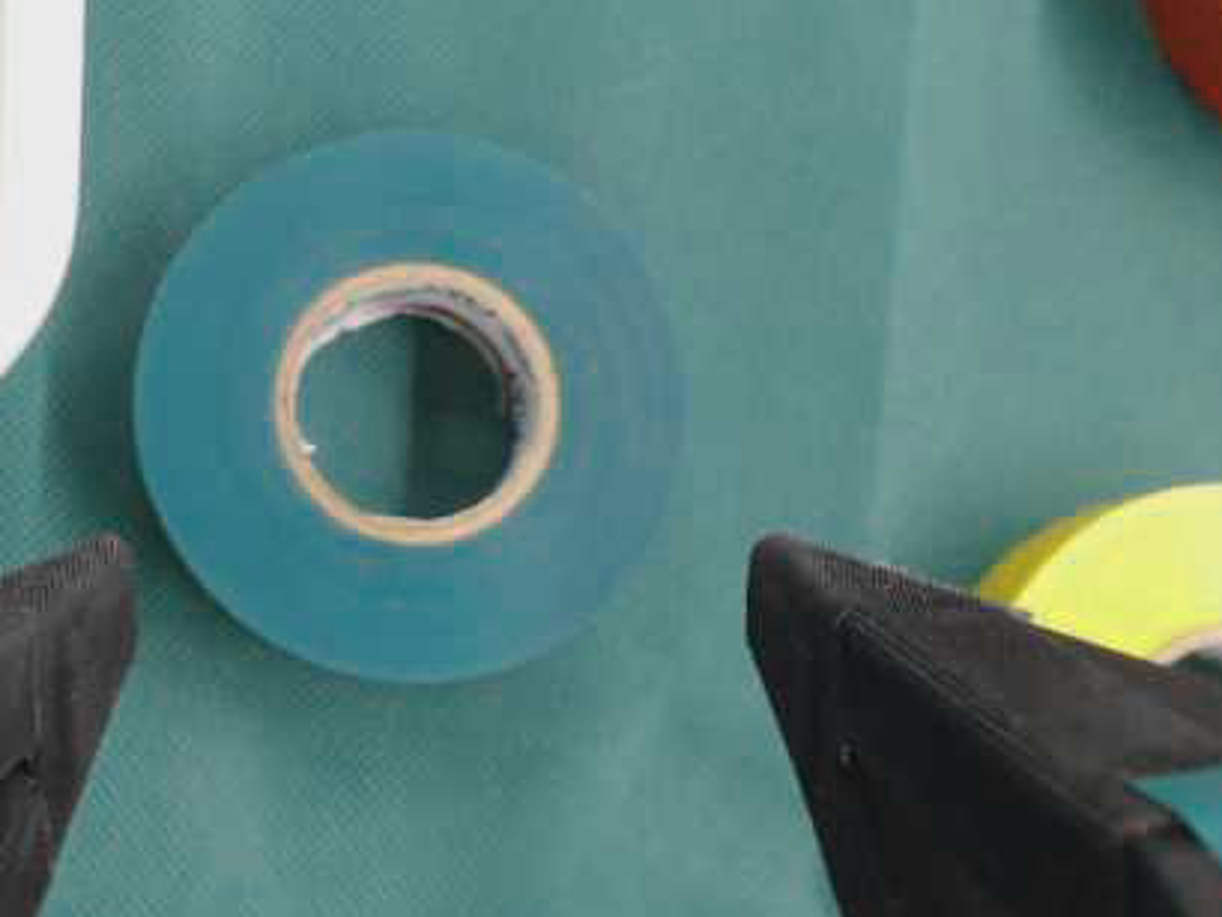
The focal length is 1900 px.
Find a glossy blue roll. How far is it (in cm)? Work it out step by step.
Position in the image: (377, 607)
Edge pixels: (407, 135), (407, 679)
Size in pixels = 679 - 135 = 544 px
Real size ~ 7.1 cm
Depth = focal length * real size / size in pixels = 1900 * 7.1 / 544 = 24.8 cm
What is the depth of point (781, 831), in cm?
26.4
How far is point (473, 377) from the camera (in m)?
0.265
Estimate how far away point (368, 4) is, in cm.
27.0
